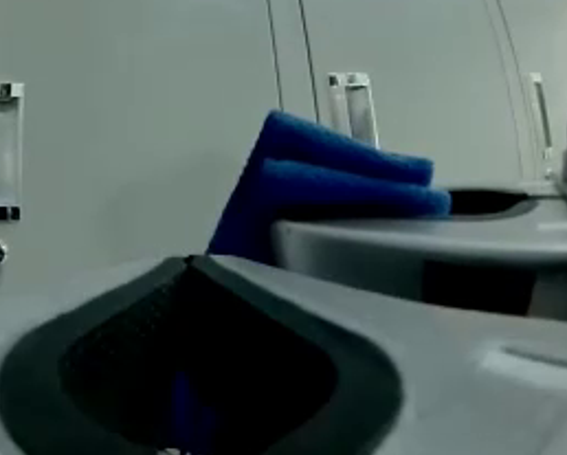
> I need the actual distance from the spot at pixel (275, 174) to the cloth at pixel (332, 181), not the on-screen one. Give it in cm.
~2 centimetres.
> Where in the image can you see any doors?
(126, 73)
